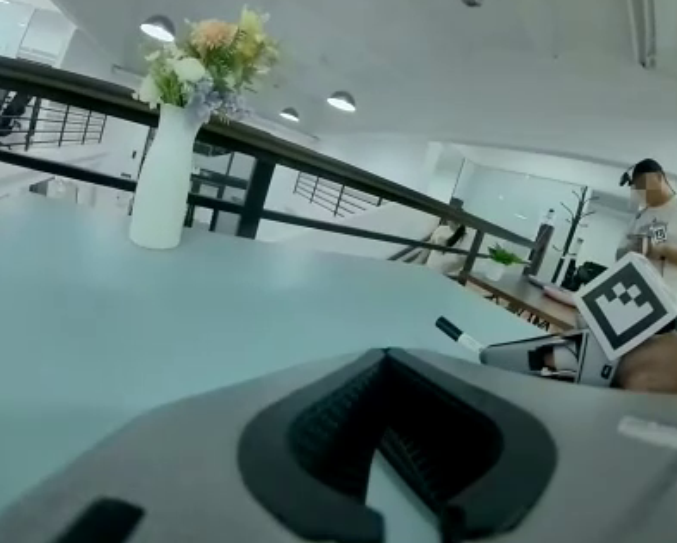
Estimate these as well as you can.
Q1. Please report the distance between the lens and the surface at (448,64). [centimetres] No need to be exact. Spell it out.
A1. Three hundred sixteen centimetres.

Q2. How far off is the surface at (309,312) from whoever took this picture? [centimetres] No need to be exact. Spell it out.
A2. Forty-one centimetres.

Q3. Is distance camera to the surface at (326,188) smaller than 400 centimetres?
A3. No.

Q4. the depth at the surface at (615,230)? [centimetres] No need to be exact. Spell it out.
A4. Three hundred twenty-four centimetres.

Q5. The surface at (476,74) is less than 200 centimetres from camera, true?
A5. No.

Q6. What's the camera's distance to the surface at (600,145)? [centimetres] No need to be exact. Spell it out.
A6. One hundred seventy-seven centimetres.

